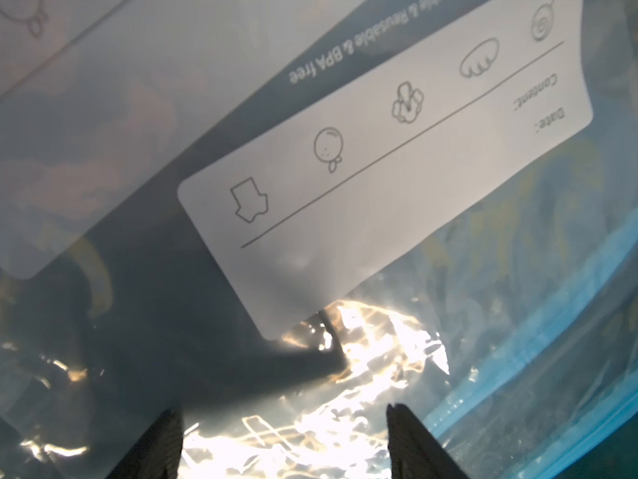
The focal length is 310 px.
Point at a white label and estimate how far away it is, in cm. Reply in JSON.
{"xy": [327, 198], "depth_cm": 9.0}
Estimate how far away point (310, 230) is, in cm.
9.2
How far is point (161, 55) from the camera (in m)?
0.071
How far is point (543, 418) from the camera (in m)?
0.146
